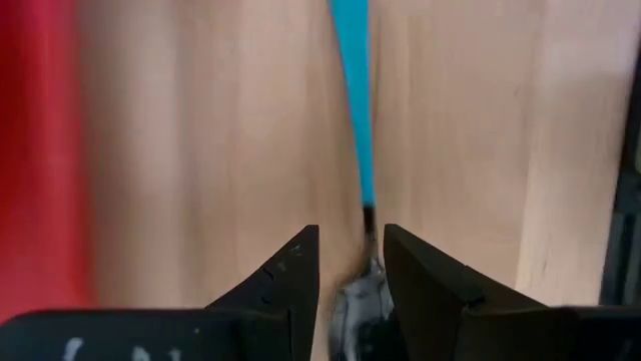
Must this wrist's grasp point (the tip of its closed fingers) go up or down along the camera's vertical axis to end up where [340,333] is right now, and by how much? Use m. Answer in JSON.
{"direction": "down", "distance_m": 0.041}

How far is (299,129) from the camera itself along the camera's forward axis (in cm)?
12.1

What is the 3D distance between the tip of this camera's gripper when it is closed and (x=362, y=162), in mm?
32

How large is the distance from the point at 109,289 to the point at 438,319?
0.115 m

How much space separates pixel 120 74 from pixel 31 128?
32 mm

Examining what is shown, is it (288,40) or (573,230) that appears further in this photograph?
(573,230)

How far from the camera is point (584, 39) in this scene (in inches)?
5.16

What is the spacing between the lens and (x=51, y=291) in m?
0.112

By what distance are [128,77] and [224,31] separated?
0.037m

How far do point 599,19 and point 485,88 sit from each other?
0.184ft

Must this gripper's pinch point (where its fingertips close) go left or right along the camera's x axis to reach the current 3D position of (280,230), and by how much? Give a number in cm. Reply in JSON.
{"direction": "left", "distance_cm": 2.6}

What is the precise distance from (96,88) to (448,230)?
14.1cm

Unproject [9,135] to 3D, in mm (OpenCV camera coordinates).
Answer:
(-101, -15, 103)

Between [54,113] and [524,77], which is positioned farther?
[524,77]

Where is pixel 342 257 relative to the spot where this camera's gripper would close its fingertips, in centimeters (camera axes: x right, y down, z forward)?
(-0.2, 1.0, 2.1)

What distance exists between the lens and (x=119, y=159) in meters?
0.113

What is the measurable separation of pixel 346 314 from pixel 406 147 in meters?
0.070

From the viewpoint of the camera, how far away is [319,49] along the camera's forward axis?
0.118m

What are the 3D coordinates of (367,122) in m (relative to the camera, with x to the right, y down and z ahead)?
(0.017, -0.023, 0.124)

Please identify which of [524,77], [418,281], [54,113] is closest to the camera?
[418,281]

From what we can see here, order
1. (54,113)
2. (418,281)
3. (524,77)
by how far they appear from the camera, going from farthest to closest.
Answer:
(524,77), (54,113), (418,281)

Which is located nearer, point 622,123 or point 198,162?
point 198,162

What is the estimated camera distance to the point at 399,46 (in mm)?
121

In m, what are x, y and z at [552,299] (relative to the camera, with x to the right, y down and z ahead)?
(0.105, 0.053, 0.146)

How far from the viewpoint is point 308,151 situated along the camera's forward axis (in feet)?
0.401

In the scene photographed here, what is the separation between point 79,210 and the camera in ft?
0.363

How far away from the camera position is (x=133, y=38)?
0.109m
